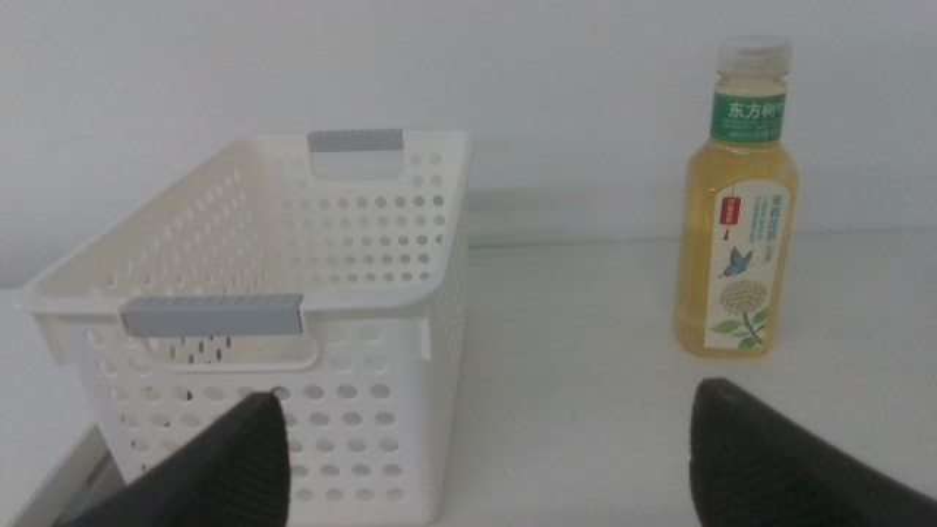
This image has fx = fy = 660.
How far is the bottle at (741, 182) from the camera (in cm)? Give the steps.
Physical span ≈ 20.6 cm
Endpoints: (726, 356), (754, 35)
Apparent span = √((754 − 726)² + (356 − 35)²) = 322 px
Depth = focal length × physical span / apparent span = 660 × 20.6 / 322 = 42.2 cm
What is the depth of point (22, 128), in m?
0.59
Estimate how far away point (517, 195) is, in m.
0.62
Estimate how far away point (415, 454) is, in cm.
28.4
